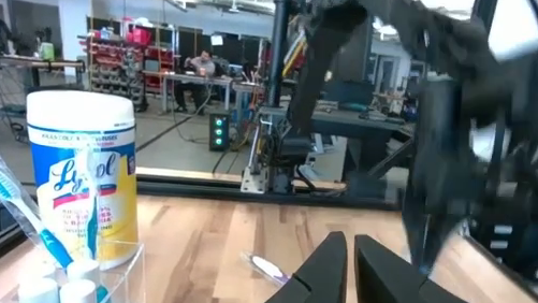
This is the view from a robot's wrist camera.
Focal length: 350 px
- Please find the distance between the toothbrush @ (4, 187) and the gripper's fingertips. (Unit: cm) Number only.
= 33.5
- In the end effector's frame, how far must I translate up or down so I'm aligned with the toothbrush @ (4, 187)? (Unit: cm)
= down 4.5
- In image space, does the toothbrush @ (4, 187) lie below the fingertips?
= no
